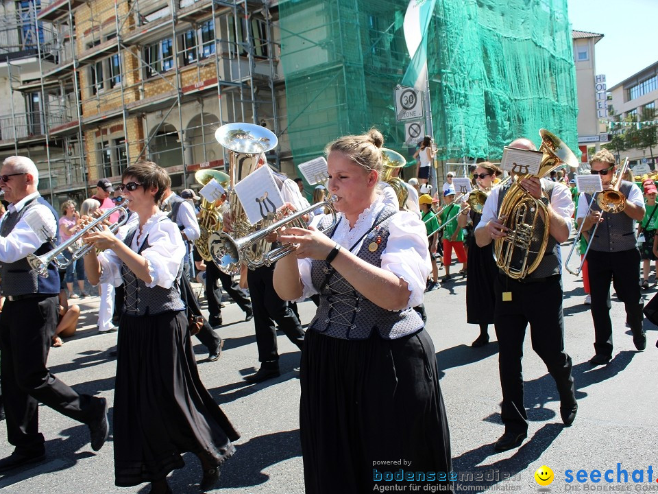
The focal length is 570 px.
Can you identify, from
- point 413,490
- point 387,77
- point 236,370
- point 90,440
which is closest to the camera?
point 413,490

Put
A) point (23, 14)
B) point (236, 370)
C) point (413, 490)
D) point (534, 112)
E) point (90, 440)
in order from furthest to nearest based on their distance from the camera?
1. point (23, 14)
2. point (534, 112)
3. point (236, 370)
4. point (90, 440)
5. point (413, 490)

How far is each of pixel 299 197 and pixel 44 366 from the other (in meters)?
2.13

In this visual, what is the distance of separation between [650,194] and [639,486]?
23.5 feet

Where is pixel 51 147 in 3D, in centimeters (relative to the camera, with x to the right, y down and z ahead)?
(-1206, -433, 2473)

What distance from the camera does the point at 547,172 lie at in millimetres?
3852

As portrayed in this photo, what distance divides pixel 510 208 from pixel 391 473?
87.8 inches

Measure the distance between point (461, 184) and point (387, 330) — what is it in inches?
221

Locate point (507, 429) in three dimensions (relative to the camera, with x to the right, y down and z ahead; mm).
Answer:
(1120, 1146, 3605)

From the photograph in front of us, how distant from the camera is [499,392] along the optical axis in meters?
4.59

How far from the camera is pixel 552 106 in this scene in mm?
22586

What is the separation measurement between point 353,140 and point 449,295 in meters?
6.99

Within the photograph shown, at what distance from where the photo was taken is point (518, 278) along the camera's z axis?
3.77 meters

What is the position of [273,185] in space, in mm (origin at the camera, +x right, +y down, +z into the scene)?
(-225, -247, 2307)

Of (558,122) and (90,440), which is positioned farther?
(558,122)

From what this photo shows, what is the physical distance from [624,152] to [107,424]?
200 ft

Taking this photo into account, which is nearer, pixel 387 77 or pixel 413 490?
pixel 413 490

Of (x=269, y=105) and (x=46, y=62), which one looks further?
(x=46, y=62)

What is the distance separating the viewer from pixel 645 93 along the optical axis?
65.5 meters

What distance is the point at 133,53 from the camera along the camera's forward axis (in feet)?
61.6

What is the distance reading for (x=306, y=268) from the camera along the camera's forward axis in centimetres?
252

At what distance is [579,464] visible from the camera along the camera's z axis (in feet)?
11.0

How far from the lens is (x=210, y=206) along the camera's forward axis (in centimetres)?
740
